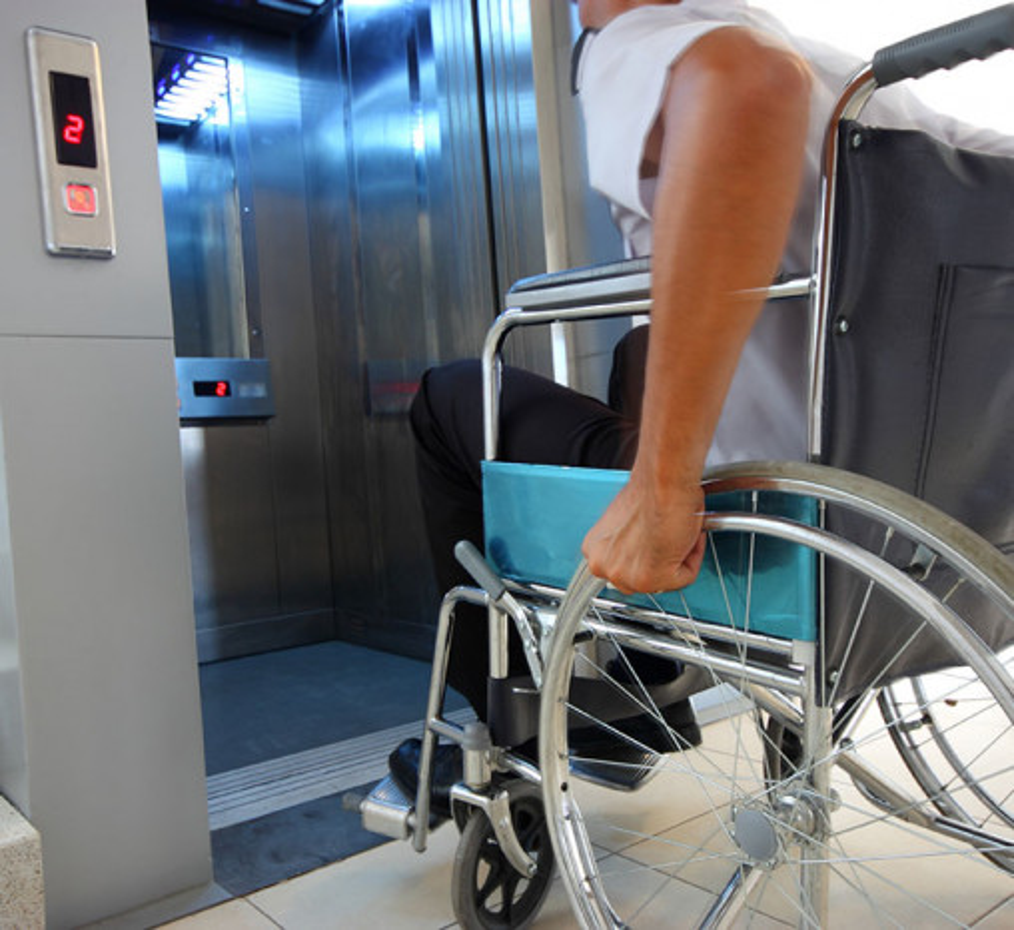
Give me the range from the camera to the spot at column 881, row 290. I'd say 1.53 meters.
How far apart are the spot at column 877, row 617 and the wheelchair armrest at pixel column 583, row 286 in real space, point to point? The distance is about 0.53 meters.
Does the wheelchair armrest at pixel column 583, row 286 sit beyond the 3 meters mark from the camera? nope
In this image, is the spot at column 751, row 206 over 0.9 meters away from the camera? yep
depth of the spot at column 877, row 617 Approximately 1.61 meters.
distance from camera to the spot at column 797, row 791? Roughly 1.59 meters.
